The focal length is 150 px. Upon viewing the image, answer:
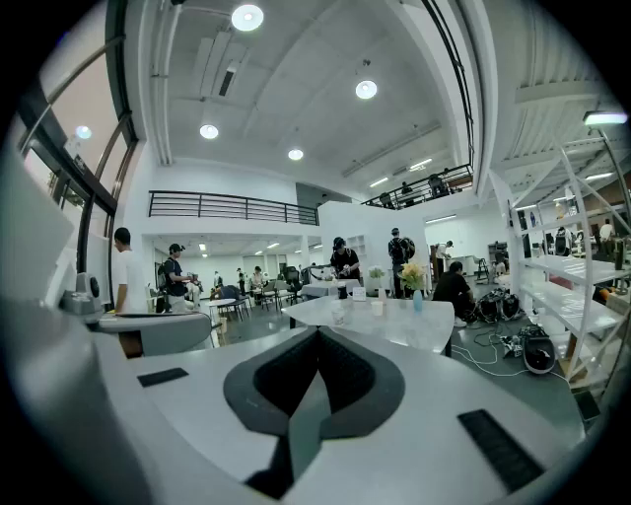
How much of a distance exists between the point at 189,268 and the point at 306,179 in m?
6.178

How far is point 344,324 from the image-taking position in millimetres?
770

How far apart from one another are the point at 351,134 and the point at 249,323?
677.0 centimetres

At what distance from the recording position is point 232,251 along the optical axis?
18.772 feet

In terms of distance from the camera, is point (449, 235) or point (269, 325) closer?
point (269, 325)

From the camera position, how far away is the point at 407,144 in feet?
15.758

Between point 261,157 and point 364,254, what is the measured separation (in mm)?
5029

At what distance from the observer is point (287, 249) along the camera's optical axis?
677.1 cm

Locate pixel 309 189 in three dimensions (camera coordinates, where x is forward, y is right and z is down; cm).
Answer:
(642.4, -42.9, -295.4)

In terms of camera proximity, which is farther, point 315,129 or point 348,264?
point 315,129

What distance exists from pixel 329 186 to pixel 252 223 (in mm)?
4004

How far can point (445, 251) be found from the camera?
4309 millimetres

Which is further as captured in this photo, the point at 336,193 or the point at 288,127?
the point at 336,193

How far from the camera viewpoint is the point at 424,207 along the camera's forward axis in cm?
435.9

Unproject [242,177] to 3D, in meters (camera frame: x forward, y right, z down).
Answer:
(4.658, -2.752, -2.804)

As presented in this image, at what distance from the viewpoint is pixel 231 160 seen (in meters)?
4.143

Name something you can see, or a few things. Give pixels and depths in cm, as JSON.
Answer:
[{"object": "table", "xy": [395, 330], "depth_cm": 60.0}, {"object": "cups", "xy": [338, 314], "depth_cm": 78.4}]

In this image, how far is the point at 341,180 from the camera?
23.373 feet
